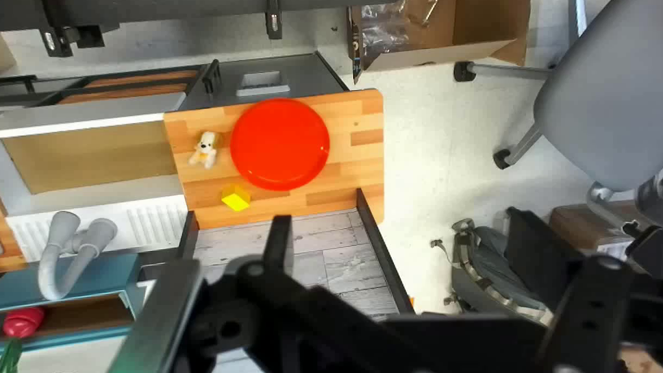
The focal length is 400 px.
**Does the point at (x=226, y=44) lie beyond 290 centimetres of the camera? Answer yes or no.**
No.

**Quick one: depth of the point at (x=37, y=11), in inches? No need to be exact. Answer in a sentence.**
The point at (x=37, y=11) lies at roughly 19 inches from the camera.

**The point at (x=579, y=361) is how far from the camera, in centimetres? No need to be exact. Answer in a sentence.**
Along the camera's viewing axis, the point at (x=579, y=361) is 7 centimetres out.

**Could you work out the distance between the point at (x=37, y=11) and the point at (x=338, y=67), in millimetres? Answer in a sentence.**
distance from the point at (x=37, y=11) to the point at (x=338, y=67) is roughly 850 millimetres

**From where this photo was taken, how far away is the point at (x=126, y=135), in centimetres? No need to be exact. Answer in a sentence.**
The point at (x=126, y=135) lies at roughly 79 centimetres from the camera.

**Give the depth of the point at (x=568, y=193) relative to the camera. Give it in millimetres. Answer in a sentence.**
In this image, the depth of the point at (x=568, y=193) is roughly 1582 millimetres.

